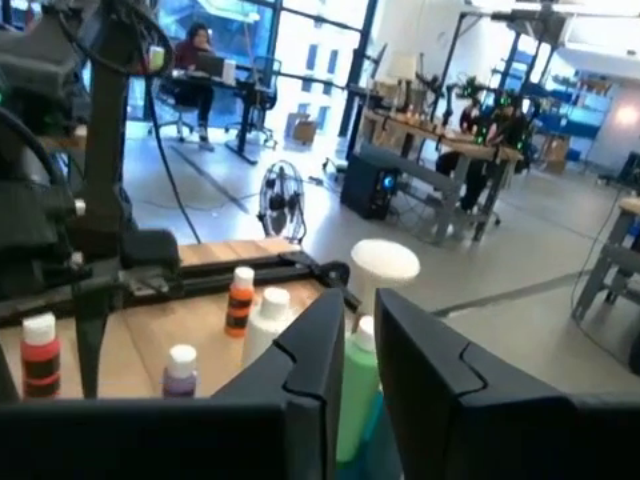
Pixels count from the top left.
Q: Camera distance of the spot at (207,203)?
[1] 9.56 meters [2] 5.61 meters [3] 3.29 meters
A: 3
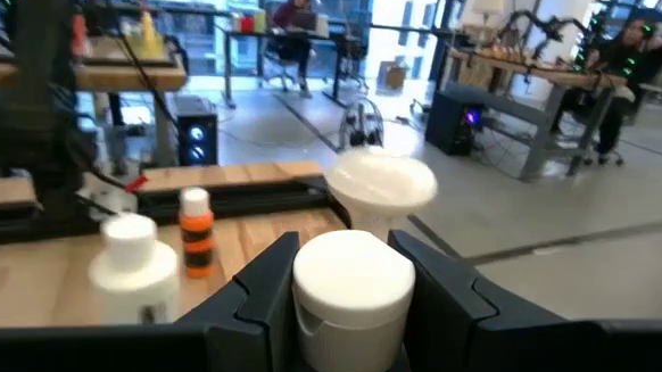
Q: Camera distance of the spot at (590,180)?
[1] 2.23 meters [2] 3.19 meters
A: 2
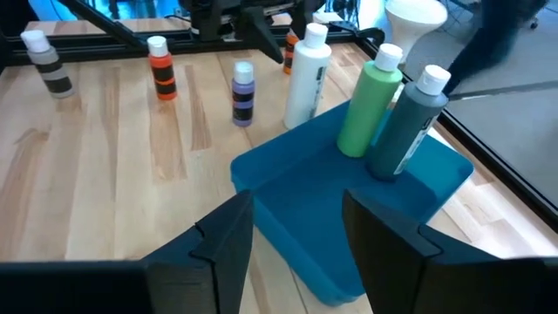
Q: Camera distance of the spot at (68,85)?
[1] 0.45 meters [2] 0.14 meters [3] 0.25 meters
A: 1
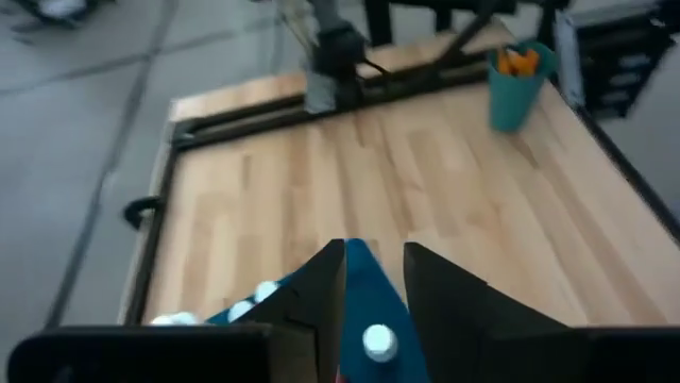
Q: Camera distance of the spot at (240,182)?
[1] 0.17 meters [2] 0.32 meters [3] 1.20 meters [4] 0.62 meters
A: 4
